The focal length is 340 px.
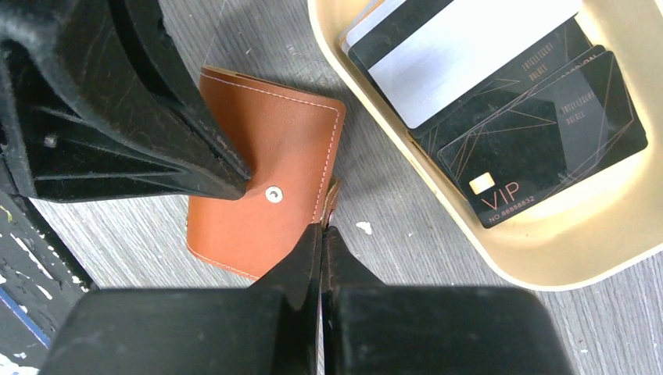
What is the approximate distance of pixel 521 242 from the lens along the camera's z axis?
0.185m

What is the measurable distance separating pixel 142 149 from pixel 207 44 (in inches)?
3.93

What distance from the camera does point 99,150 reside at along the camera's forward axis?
0.382 feet

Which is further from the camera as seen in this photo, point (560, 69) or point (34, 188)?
point (560, 69)

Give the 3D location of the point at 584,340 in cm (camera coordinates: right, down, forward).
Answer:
(16.8, 9.7, 21.8)

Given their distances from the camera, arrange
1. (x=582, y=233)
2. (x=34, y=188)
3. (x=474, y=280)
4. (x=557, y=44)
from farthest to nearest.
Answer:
(x=474, y=280), (x=582, y=233), (x=557, y=44), (x=34, y=188)

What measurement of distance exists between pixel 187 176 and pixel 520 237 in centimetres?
17.3

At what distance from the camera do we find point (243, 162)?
0.152 metres

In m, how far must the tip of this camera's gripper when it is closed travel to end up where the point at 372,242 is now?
0.065

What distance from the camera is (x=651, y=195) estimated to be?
6.28 inches

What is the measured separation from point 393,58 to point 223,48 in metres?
0.087

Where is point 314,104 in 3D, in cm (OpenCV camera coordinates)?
(-0.6, -3.9, 15.2)

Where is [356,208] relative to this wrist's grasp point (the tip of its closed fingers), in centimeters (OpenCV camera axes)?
(2.0, -0.8, 4.9)

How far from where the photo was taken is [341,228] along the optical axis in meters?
0.204

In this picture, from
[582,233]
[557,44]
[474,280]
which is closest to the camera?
[557,44]

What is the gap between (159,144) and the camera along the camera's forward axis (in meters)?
0.102

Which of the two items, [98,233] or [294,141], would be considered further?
[98,233]

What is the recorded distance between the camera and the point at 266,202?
171mm

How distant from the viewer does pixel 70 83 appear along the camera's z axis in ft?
0.206

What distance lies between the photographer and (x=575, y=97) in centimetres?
15.6

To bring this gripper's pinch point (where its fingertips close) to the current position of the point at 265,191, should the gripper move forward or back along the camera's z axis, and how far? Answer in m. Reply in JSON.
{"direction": "forward", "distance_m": 0.020}

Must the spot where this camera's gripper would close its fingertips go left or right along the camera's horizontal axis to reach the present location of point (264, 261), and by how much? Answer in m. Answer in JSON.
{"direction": "left", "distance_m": 0.030}

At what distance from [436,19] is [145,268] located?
0.744 feet

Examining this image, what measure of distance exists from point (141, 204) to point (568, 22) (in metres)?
0.243

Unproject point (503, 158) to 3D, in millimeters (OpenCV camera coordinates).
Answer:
(88, -16, 169)

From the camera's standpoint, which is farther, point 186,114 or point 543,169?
point 543,169

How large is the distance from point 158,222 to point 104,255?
0.050 meters
